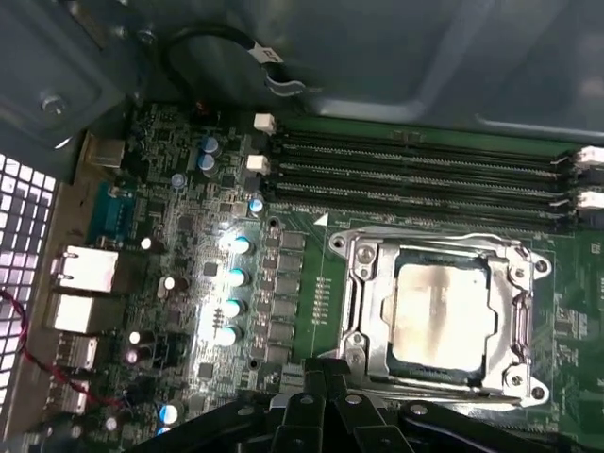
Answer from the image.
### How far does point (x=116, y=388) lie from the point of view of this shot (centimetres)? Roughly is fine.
about 17 cm

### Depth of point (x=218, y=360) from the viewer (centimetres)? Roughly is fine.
about 17 cm

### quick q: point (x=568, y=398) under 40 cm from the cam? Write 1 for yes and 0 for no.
1

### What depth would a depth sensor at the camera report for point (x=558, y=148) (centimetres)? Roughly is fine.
about 18 cm

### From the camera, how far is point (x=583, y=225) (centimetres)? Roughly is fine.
about 16 cm

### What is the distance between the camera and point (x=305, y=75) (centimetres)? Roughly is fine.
about 17 cm

